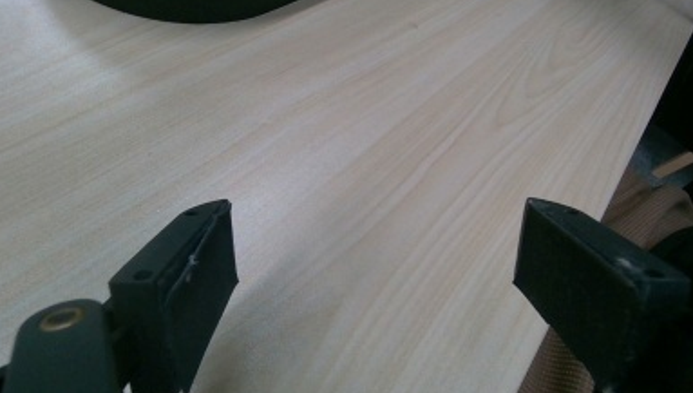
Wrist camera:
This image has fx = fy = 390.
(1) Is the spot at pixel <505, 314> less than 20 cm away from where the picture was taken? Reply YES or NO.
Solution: YES
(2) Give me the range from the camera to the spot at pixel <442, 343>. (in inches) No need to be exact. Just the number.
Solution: 6
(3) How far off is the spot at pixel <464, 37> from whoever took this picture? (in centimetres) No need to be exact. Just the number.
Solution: 26
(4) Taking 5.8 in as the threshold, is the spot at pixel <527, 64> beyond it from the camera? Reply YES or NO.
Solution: YES
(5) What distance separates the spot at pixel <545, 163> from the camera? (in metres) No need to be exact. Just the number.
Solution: 0.22
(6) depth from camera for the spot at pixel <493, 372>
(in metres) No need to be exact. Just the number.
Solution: 0.15
